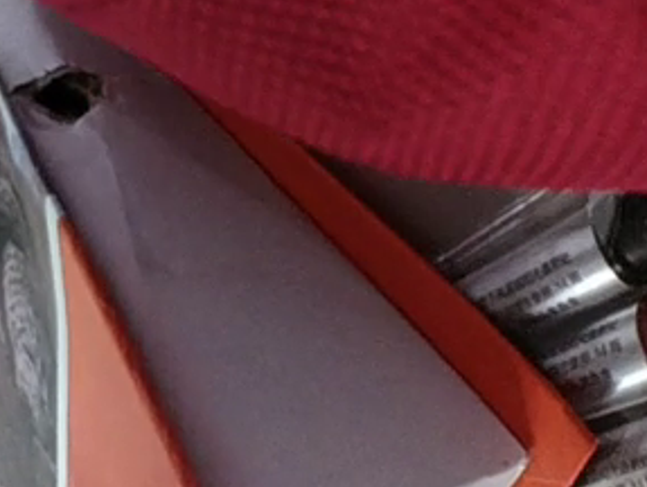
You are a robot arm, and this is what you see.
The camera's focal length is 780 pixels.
Q: Find the depth of the spot at x=84, y=210. Roughly is fine. Tell me briefly.
A: Close to 9 centimetres.
Q: Find the depth of the spot at x=134, y=111. Roughly is fine. Tell me briefly.
A: Close to 11 centimetres.
Q: Find the depth of the spot at x=224, y=438. Roughly is fine. Tell me briefly.
A: Close to 7 centimetres.
Q: Find the depth of the spot at x=528, y=424. Roughly is fine. Tell me briefly.
A: Close to 9 centimetres.
Q: Find the depth of the spot at x=64, y=461. Roughly is fine. Tell me briefly.
A: Close to 10 centimetres.
Q: Find the depth of the spot at x=379, y=19. Roughly is fine. Tell me briefly.
A: Close to 4 centimetres.
Q: Distance of the spot at x=406, y=285 from camera < 20 centimetres? Return a boolean.
A: True
